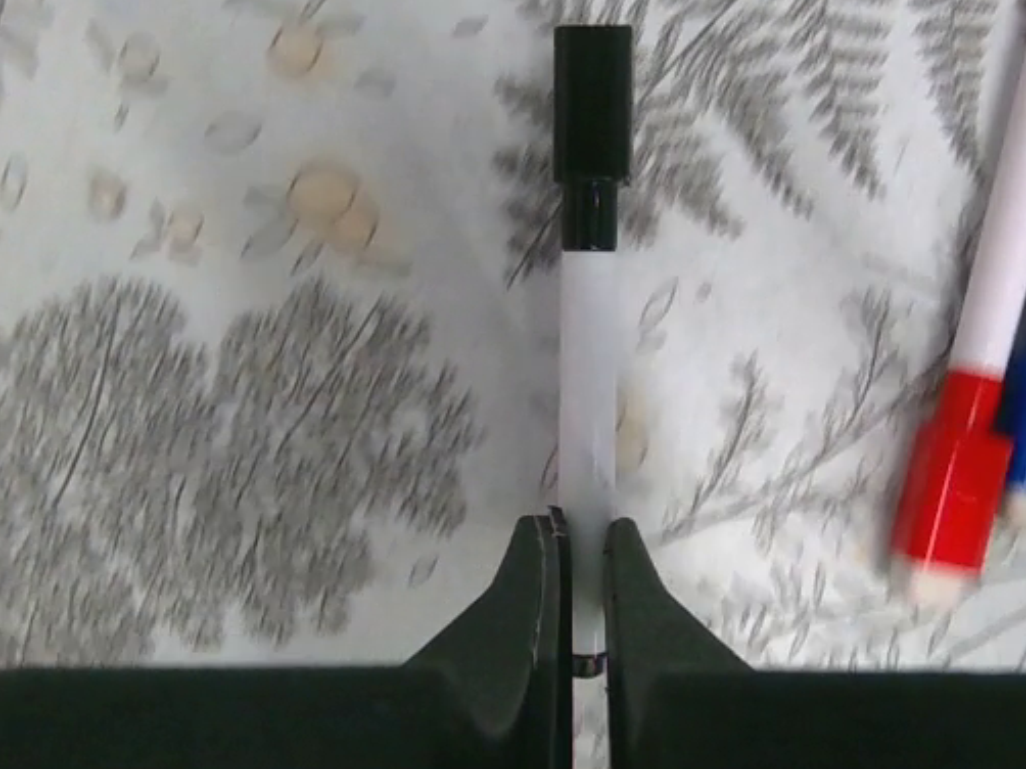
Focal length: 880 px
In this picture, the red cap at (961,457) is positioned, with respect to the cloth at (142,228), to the right.
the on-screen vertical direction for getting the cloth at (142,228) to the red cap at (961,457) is down
